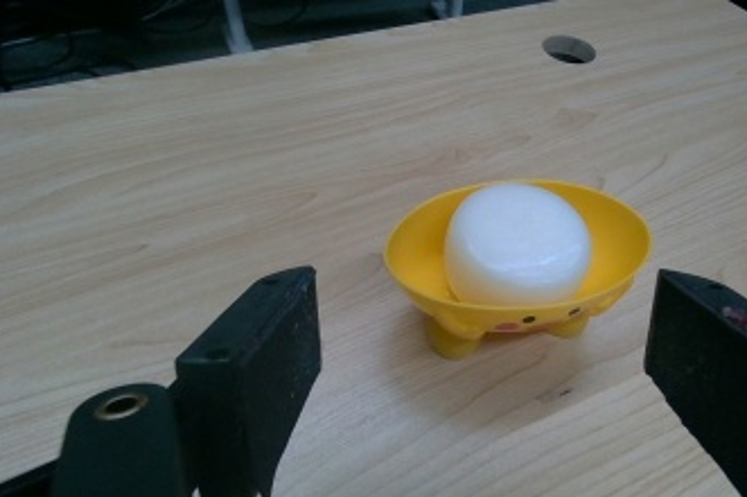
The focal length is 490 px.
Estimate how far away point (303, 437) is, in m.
0.215
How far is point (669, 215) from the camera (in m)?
0.323
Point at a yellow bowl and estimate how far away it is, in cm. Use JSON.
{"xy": [461, 321], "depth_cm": 20.7}
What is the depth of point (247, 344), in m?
0.069
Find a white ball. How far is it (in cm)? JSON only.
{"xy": [517, 236], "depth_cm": 21.1}
